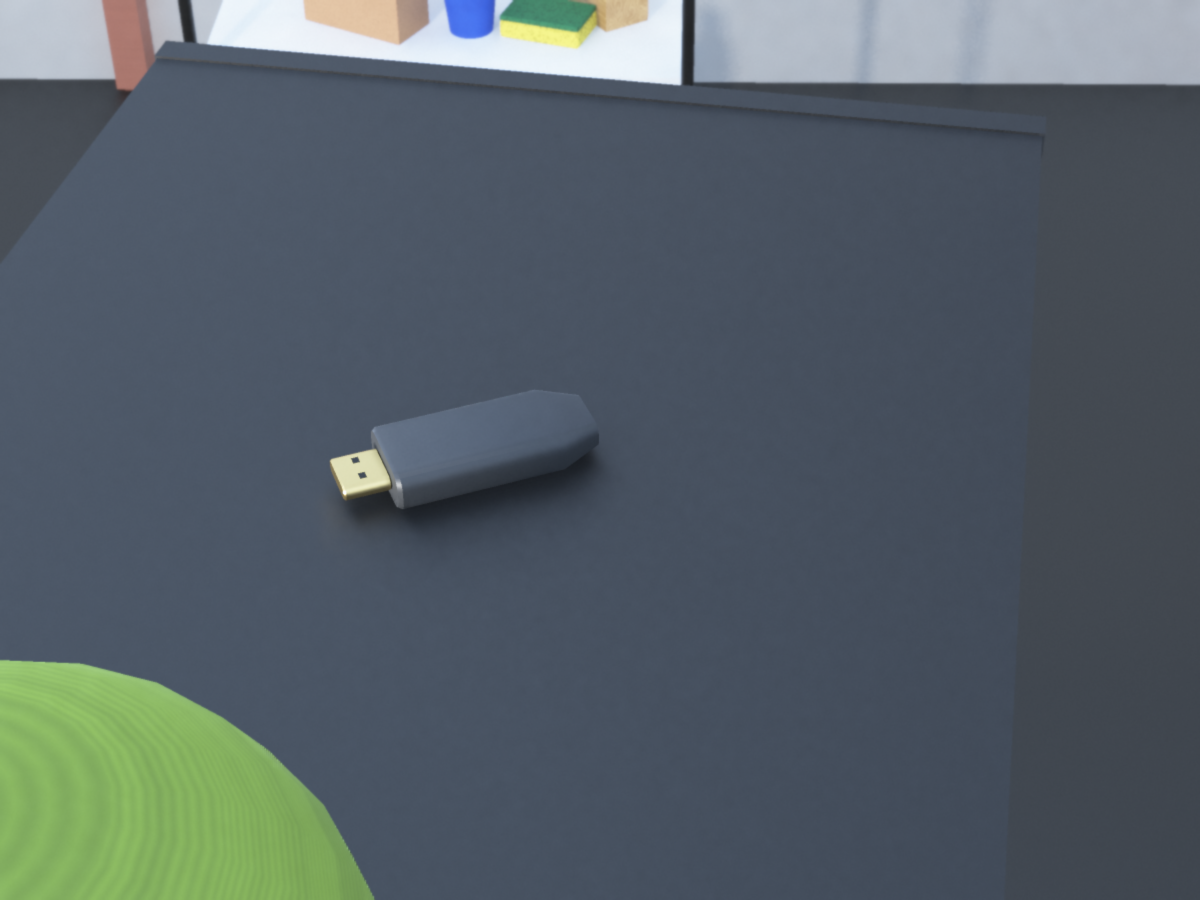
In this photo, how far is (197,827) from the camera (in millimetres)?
164

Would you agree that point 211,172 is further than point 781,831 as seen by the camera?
Yes

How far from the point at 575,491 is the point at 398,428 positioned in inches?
1.06

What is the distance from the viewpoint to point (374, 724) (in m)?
0.257

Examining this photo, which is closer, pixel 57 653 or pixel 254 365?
pixel 57 653

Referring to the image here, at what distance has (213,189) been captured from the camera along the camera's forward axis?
14.08 inches

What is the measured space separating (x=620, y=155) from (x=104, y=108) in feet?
9.476

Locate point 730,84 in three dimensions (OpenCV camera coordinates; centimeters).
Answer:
(20.1, -56.4, 315.6)

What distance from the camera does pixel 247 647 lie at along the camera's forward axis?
26.8 centimetres

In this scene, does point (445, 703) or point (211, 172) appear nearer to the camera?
point (445, 703)

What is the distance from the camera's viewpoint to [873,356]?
0.317 metres

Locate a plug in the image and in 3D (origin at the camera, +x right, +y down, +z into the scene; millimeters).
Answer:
(469, 448), at (-18, 0, 290)

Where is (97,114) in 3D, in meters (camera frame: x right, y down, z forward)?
(-0.761, -0.508, 3.099)

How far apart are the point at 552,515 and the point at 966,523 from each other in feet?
0.191

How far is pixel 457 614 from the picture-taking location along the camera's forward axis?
0.895 ft

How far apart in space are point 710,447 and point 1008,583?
4.9 cm

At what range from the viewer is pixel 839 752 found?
0.253m

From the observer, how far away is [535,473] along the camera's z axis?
11.53 inches
